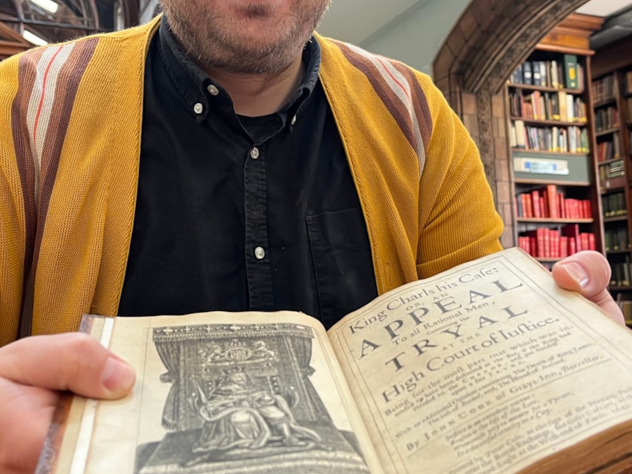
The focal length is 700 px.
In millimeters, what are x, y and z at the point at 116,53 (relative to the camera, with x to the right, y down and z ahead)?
(-335, -308, 1157)

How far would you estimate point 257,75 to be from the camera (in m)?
1.16

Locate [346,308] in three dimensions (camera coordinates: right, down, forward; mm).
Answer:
(51, 117, 1161)

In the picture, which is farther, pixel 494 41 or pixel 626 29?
pixel 626 29

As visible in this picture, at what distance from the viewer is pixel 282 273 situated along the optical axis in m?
1.14

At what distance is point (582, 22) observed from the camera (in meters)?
6.77

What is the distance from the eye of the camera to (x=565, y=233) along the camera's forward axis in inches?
260

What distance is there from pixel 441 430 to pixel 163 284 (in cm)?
65

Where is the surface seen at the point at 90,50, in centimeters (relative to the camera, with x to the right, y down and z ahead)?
(-38, -31, 114)

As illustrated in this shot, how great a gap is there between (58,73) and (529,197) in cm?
588

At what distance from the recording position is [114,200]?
1.04m

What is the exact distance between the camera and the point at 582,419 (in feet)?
1.63

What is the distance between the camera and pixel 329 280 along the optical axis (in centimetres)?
116

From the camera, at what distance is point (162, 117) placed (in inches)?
45.0

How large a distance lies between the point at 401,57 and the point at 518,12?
143 cm

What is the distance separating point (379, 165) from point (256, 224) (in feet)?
0.81

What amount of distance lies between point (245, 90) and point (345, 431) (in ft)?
2.61

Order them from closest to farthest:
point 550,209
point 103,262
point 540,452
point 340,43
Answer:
1. point 540,452
2. point 103,262
3. point 340,43
4. point 550,209

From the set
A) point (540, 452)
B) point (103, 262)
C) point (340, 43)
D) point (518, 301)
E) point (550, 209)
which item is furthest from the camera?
point (550, 209)

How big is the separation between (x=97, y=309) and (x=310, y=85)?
512 millimetres

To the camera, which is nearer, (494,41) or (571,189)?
(494,41)

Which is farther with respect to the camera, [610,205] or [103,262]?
[610,205]

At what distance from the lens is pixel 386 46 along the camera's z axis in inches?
255
